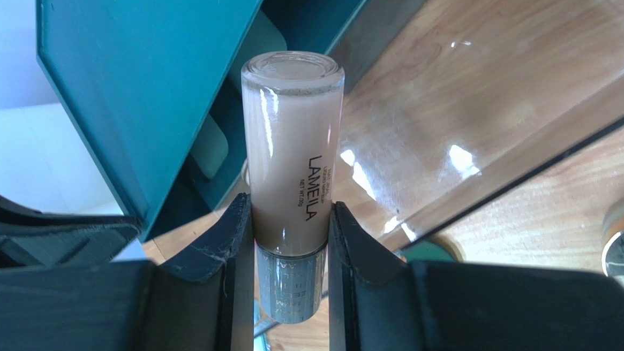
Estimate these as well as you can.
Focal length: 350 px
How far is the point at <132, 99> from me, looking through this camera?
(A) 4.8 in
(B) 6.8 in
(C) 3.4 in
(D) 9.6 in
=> (D) 9.6 in
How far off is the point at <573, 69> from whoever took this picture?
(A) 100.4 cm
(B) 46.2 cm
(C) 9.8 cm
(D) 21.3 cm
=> (D) 21.3 cm
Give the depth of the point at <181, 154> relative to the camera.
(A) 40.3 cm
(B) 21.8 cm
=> (B) 21.8 cm
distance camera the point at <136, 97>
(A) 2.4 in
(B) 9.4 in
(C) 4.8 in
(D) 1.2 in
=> (B) 9.4 in
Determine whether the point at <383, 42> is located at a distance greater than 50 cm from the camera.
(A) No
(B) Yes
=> (A) No
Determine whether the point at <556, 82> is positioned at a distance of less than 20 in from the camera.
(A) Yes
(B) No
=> (A) Yes
